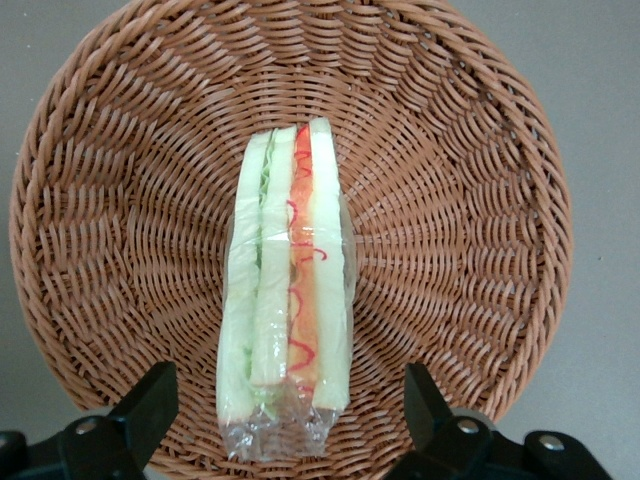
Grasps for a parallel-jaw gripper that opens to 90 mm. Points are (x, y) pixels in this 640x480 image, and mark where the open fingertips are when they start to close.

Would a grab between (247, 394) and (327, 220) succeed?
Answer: No

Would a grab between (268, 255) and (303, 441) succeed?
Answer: No

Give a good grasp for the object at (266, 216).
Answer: [[186, 309], [386, 312]]

